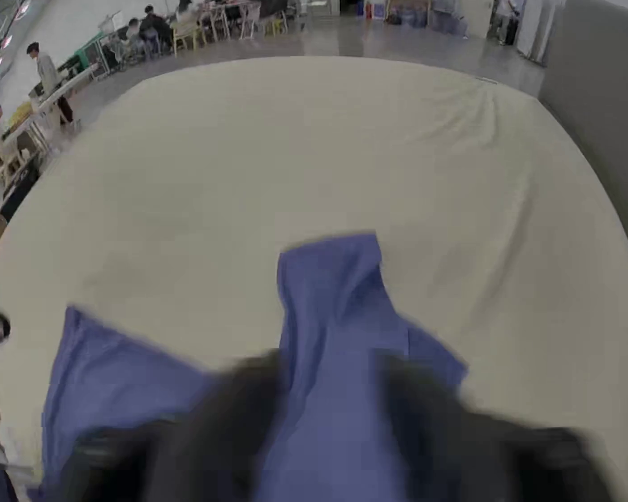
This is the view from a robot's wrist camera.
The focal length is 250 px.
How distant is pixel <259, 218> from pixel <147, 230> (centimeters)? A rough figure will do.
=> 21 centimeters.
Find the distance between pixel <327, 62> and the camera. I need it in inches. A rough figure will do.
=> 30 inches.
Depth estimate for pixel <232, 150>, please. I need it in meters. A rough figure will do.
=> 0.49 meters.
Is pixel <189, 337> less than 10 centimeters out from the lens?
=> No.
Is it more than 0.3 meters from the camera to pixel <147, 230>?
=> Yes.
